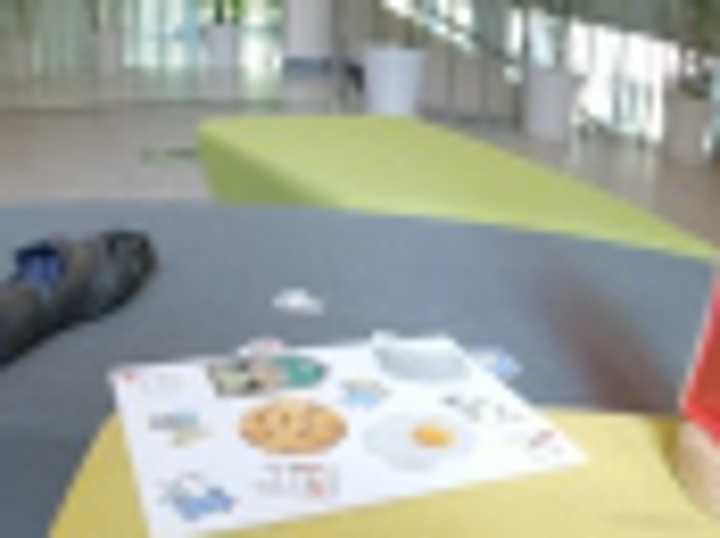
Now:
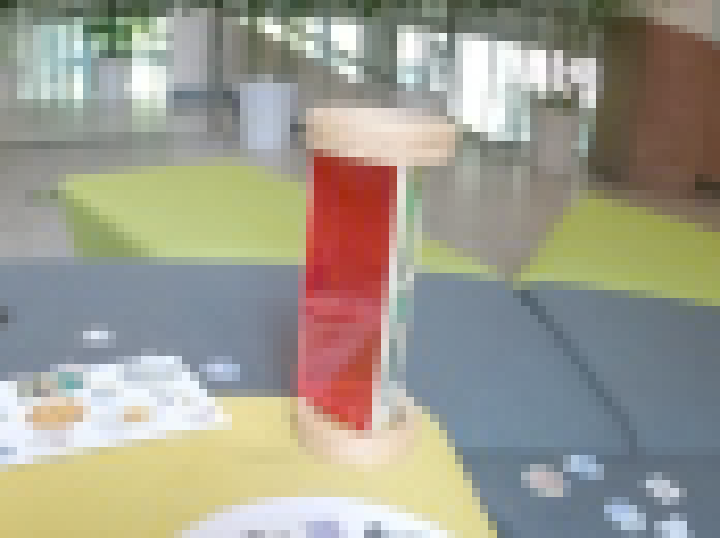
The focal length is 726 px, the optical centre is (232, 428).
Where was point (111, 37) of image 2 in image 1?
[220, 4]
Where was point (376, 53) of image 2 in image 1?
[494, 31]
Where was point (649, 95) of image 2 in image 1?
out of view
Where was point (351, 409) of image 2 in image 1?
out of view
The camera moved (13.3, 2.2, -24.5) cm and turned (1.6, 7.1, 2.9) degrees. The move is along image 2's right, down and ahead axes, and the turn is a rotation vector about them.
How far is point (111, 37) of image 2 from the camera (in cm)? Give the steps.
Same point in image 1: (220, 4)
Lens distortion: too large to triangulate
Depth by eye ≈ 548.3 cm
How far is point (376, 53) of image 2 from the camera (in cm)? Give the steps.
Same point in image 1: (494, 31)
Lens distortion: too large to triangulate
Depth by eye ≈ 452.8 cm
